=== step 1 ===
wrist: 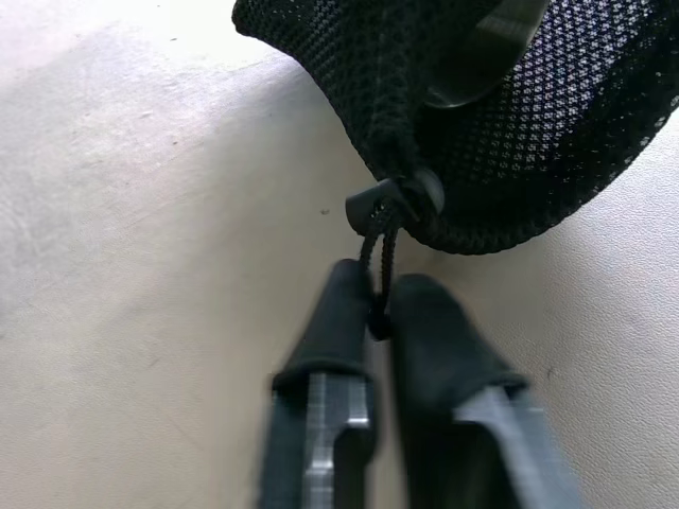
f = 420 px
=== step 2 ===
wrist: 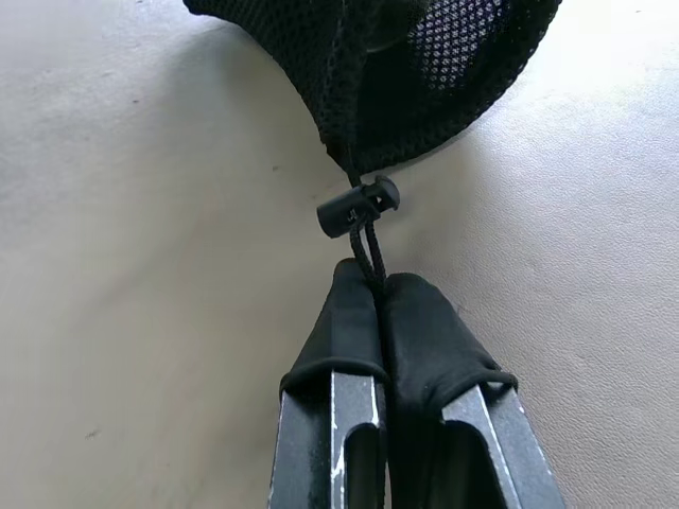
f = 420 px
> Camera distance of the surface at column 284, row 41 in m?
~0.126 m.
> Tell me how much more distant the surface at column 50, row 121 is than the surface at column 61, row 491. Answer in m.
~0.079 m.
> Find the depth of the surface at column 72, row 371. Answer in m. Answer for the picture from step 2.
~0.113 m.
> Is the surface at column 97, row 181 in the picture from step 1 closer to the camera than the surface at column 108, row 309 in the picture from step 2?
No.
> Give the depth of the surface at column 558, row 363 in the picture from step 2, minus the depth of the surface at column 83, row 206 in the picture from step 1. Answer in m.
-0.069 m.
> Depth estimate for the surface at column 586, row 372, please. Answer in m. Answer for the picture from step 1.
~0.096 m.
